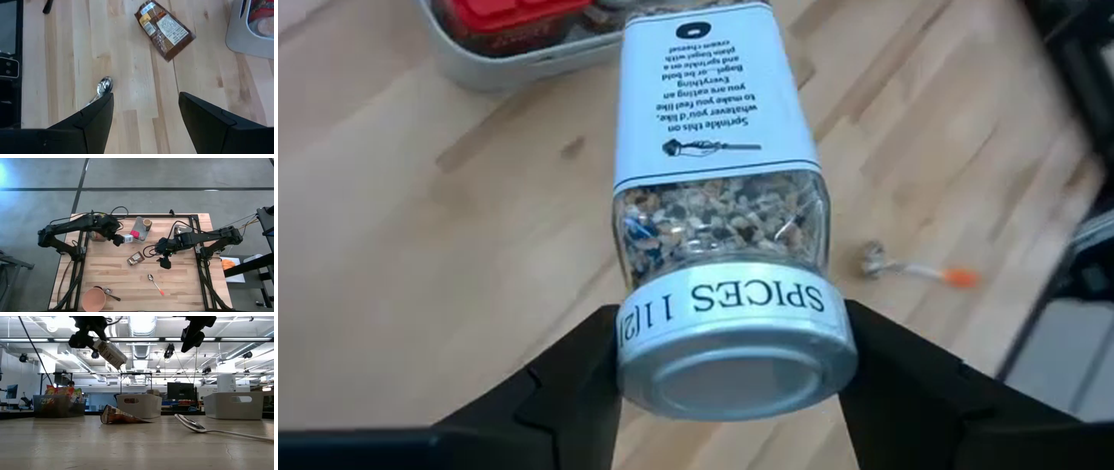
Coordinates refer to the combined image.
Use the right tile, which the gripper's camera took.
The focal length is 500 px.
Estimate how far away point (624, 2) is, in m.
0.28
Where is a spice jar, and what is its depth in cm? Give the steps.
Position in the image: (711, 125)
Endpoints: (613, 230), (825, 191)
Span in the image = sqrt((825 - 613)^2 + (230 - 191)^2) = 216 px
True span ≈ 4.1 cm
Depth = focal length * true span / span in the image = 500 * 4.1 / 216 = 9.5 cm
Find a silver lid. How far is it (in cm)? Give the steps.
Position in the image: (642, 345)
Endpoints: (621, 346), (850, 336)
Span in the image = sqrt((850 - 621)^2 + (346 - 336)^2) = 229 px
True span ≈ 3.8 cm
Depth = focal length * true span / span in the image = 500 * 3.8 / 229 = 8.3 cm
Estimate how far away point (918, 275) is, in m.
0.46
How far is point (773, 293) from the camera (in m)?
0.08
